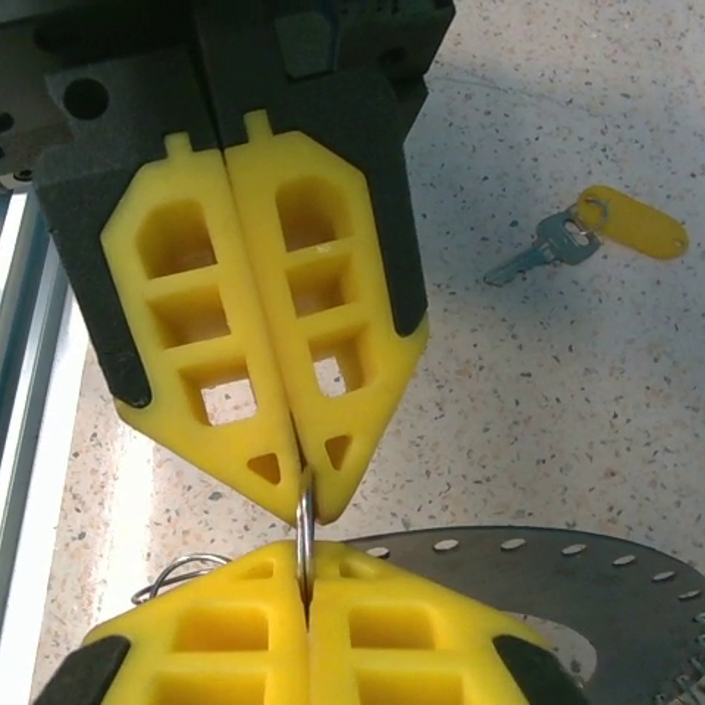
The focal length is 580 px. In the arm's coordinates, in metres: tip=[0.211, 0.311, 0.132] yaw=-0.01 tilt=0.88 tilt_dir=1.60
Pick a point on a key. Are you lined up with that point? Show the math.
Key: at (561, 240)
Spot straight below the gripper: (327, 595)
Error right in the picture: about 0.108 m
Error up in the picture: about 0.142 m
Picture right, in the arm's axes = (cos(yaw), sin(yaw)) = (cos(-0.01), sin(-0.01)) = (1.000, -0.010)
Picture up, in the arm's axes = (-sin(yaw), cos(yaw)) = (0.010, 1.000)
Move = error right * picture right + error up * picture up = 0.108 * (1.000, -0.010) + 0.142 * (0.010, 1.000) = (0.109, 0.141) m
New position = tip + move = (0.211, 0.311) + (0.109, 0.141) = (0.320, 0.452) m
Length of the move = sqrt(0.109^2 + 0.141^2) = 0.178 m
Lined up (within 0.02 m)? 0.178 >= 0.02, so no
